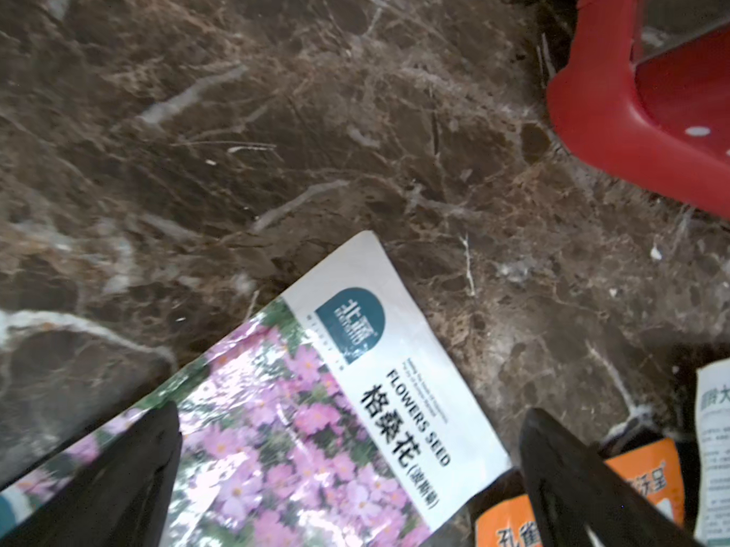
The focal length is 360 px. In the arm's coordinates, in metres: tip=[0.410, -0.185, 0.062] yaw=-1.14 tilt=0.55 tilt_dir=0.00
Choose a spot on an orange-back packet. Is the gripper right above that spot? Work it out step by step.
Orange-back packet: at (651, 461)
Spot straight below the gripper: (316, 370)
Gap right in the picture ≈ 0.160 m
Gap up in the picture ≈ -0.052 m
Picture right, in the arm's axes = (cos(yaw), sin(yaw)) = (cos(-1.14), sin(-1.14)) = (0.418, -0.909)
Picture up, in the arm's axes = (-sin(yaw), cos(yaw)) = (0.909, 0.418)
Move = gap right × picture right + gap up × picture up = 0.160 × (0.418, -0.909) + (-0.052) × (0.909, 0.418) = (0.020, -0.167) m
New position = tip + move = (0.410, -0.185) + (0.020, -0.167) = (0.430, -0.352) m
Length of the move = √(0.020² + (-0.167)²) = 0.168 m
Lined up (within 0.02 m)? 0.168 ≥ 0.02, so no
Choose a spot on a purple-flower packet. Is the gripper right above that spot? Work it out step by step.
Purple-flower packet: at (308, 406)
Spot straight below the gripper: (316, 370)
Gap right in the picture ≈ -0.003 m
Gap up in the picture ≈ -0.013 m
Picture right, in the arm's axes = (cos(yaw), sin(yaw)) = (cos(-1.14), sin(-1.14)) = (0.418, -0.909)
Picture up, in the arm's axes = (-sin(yaw), cos(yaw)) = (0.909, 0.418)
Move = gap right × picture right + gap up × picture up = -0.003 × (0.418, -0.909) + (-0.013) × (0.909, 0.418) = (-0.013, -0.003) m
New position = tip + move = (0.410, -0.185) + (-0.013, -0.003) = (0.397, -0.188) m
Length of the move = √((-0.013)² + (-0.003)²) = 0.013 m
Lined up (within 0.02 m)? 0.013 < 0.02, so yes
